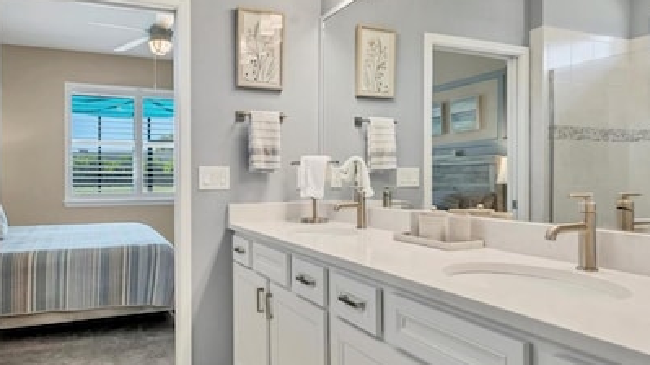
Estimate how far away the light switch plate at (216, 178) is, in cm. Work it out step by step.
Edge pixels: (198, 178), (230, 178)
True span: about 17.0 cm
Apparent span = 230 - 198 = 32 px
Focal length: about 470 px
Depth = focal length * true span / apparent span = 470 * 17.0 / 32 = 249.7 cm
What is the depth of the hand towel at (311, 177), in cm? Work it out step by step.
Edge pixels: (316, 155), (316, 199)
True span: about 23.2 cm
Apparent span = 199 - 155 = 44 px
Depth = focal length * true span / apparent span = 470 * 23.2 / 44 = 247.8 cm
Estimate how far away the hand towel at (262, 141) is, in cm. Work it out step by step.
Edge pixels: (265, 110), (265, 173)
True span: about 33.5 cm
Apparent span = 173 - 110 = 63 px
Depth = focal length * true span / apparent span = 470 * 33.5 / 63 = 249.9 cm
